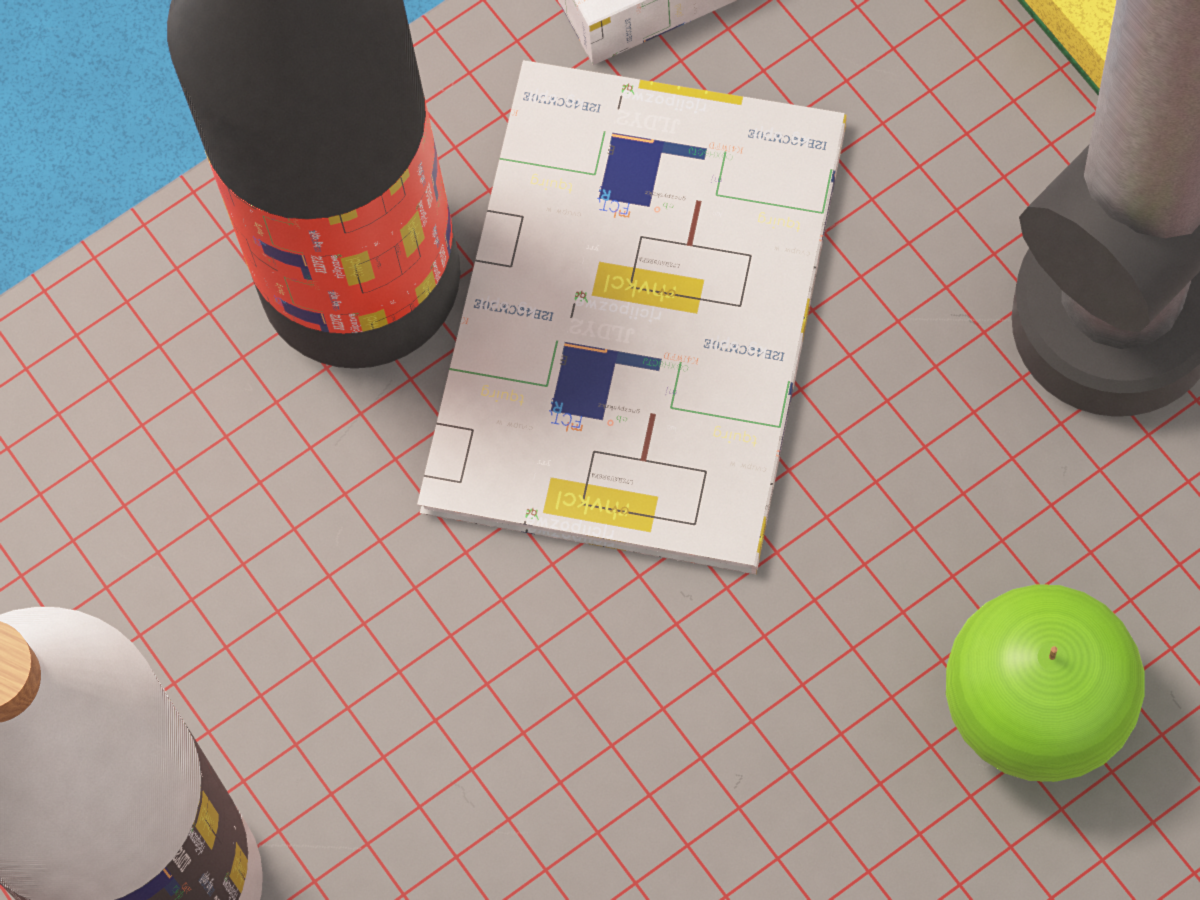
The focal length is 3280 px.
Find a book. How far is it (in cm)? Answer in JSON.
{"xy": [635, 317], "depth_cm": 139.4}
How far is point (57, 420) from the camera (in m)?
1.403
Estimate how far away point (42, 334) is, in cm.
141.7
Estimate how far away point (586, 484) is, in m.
1.369
